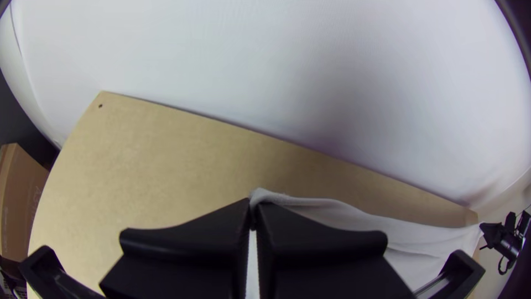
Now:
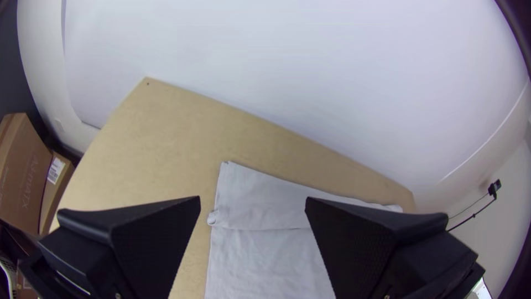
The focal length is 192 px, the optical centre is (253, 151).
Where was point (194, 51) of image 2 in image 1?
[154, 22]
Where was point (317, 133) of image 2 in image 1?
[413, 169]
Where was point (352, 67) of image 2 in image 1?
out of view
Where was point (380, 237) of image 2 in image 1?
on the gripper
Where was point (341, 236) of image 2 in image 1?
on the gripper
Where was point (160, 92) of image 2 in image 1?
[115, 121]
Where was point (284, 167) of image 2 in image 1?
hidden
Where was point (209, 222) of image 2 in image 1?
out of view
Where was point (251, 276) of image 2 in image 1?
out of view
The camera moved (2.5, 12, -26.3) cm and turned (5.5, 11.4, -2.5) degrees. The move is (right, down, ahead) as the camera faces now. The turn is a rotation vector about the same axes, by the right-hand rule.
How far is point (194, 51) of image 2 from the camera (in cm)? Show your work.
In image 1: (154, 22)
Lens distortion: too large to triangulate
Estimated depth ≈ 38.1 cm
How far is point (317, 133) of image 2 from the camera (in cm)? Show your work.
In image 1: (413, 169)
Lens distortion: too large to triangulate
Estimated depth ≈ 54.5 cm
